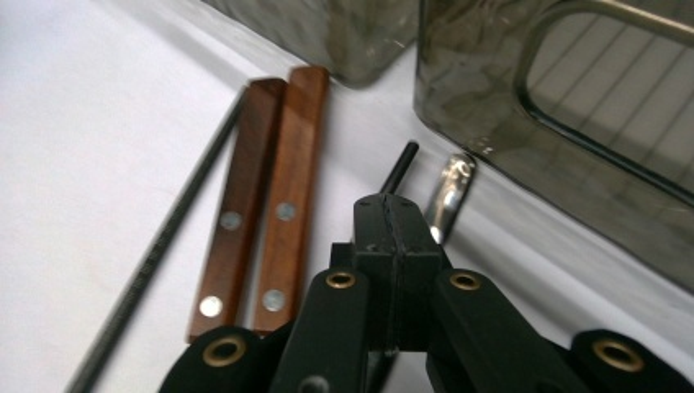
what depth is the black chopstick at <162, 238> at
Use millimetres. Answer in JSON. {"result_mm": 125}
Does the spot at <560, 185> fall at a range of less than 56 millimetres from the camera? Answer in JSON. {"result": false}
How far does the spot at <53, 174> lie from the point of view of this shot (millimetres)? Answer in JSON. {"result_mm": 146}
